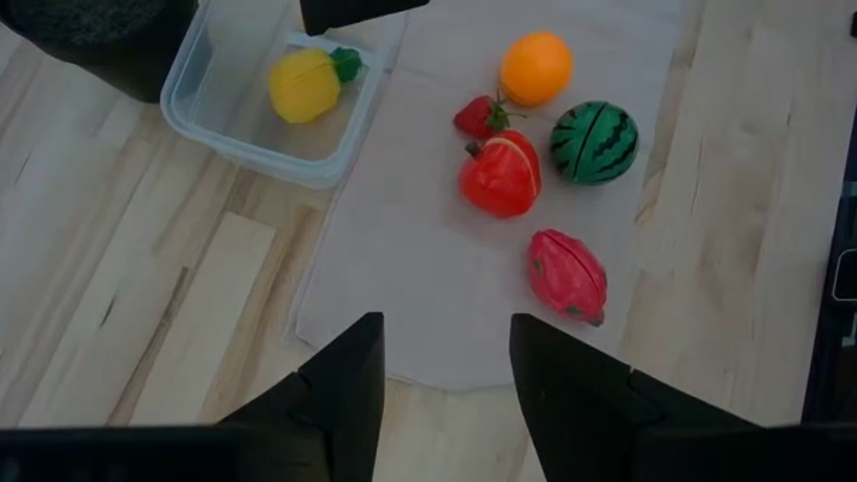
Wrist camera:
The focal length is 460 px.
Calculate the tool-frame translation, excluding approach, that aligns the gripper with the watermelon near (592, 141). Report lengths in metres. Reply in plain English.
To center the watermelon near (592, 141) on the tool axis, the gripper moves 0.119 meters to the right and 0.023 meters up.

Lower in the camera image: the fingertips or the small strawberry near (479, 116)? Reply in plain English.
The fingertips are lower in the camera image.

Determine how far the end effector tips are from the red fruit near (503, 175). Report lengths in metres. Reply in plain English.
0.236 meters away.

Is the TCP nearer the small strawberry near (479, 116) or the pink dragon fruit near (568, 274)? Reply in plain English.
That would be the pink dragon fruit.

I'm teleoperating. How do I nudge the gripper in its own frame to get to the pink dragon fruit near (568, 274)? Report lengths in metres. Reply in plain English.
It's 0.100 meters to the right, 0.064 meters down and 0.200 meters forward in the gripper's frame.

